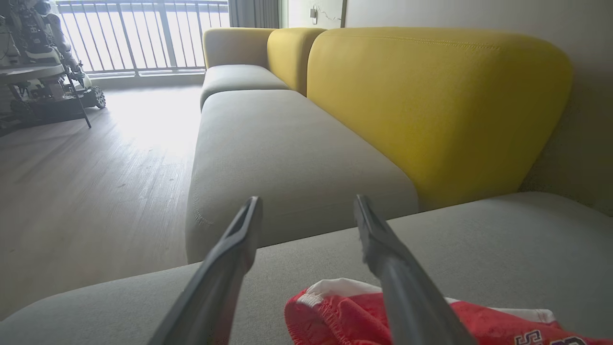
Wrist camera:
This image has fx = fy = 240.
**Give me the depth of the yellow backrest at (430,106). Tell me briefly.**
It's about 0.56 metres away.

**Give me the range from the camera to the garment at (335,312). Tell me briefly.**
About 0.23 metres.

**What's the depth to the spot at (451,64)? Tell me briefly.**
Depth: 0.51 metres.

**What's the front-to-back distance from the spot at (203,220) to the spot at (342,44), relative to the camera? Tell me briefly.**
0.47 metres behind.

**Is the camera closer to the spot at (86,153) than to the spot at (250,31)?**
yes

